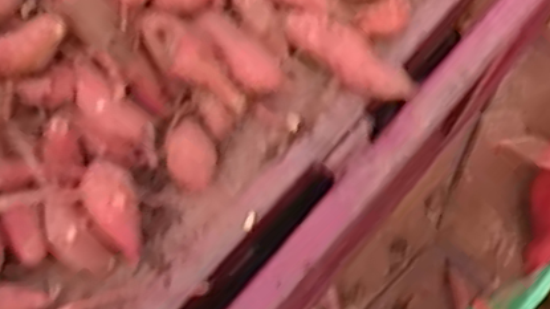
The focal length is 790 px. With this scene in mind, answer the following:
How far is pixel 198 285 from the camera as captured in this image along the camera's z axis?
0.766m

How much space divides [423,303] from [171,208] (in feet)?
2.538

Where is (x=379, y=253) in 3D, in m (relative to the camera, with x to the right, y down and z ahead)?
(0.195, 0.186, 1.463)

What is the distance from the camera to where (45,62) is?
78.7 cm

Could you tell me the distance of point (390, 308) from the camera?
1431 mm

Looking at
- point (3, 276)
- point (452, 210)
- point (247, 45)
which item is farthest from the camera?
point (452, 210)

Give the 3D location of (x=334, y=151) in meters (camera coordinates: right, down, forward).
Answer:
(0.063, -0.003, 0.828)

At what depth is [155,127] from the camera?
0.822 metres

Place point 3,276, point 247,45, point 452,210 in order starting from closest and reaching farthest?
point 3,276, point 247,45, point 452,210

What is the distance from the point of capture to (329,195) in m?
0.843

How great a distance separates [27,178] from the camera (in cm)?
76.3

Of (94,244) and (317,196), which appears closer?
(94,244)

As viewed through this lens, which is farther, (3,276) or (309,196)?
(309,196)

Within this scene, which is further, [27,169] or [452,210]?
[452,210]

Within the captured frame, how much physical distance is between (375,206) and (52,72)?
508mm

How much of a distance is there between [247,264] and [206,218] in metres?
0.079

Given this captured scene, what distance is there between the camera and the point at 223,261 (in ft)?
2.539

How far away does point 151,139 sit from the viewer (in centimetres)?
78.5

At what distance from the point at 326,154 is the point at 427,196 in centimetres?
71.9

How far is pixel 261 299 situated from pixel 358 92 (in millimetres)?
236

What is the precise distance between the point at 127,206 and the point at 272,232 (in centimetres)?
15.7

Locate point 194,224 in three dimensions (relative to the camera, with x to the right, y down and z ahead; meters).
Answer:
(-0.077, 0.069, 0.784)

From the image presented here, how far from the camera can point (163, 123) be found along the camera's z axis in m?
0.821
